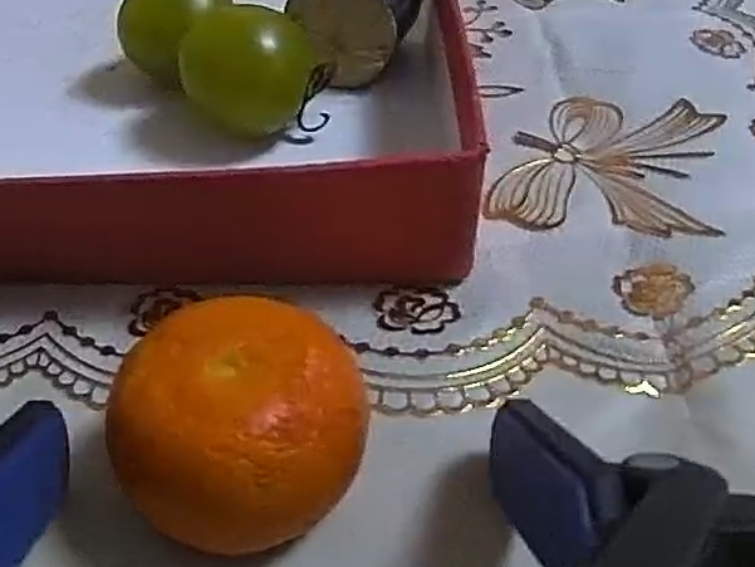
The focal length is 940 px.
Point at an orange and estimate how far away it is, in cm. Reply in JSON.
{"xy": [240, 405], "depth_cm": 12.5}
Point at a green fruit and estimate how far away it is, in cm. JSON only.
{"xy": [156, 14], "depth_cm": 26.0}
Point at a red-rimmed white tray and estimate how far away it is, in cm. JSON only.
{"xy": [16, 150], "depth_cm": 25.4}
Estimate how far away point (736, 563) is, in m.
0.086
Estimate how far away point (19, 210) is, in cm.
19.2
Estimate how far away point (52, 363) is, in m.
0.191
